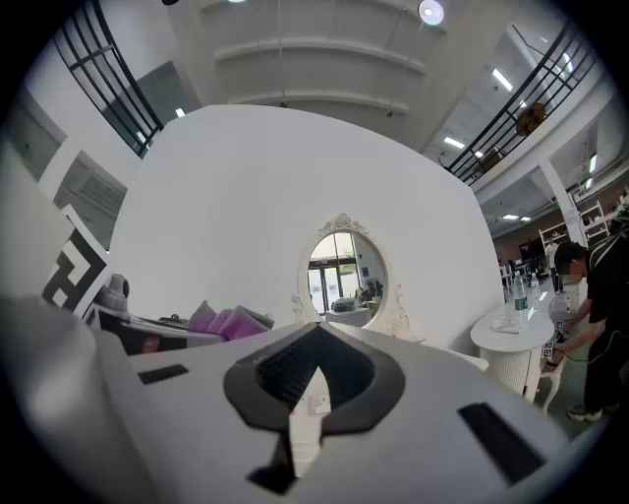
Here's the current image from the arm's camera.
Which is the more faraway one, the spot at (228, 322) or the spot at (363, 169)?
the spot at (363, 169)
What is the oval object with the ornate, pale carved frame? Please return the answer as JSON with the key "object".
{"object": "mirror"}
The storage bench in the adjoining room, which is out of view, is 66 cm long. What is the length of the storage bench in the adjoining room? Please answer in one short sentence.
The storage bench is 66 cm long.
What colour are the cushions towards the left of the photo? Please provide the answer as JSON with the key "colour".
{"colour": "purple"}
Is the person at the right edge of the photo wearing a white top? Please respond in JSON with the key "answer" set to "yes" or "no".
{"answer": "no"}
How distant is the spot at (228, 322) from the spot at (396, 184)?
about 48 inches
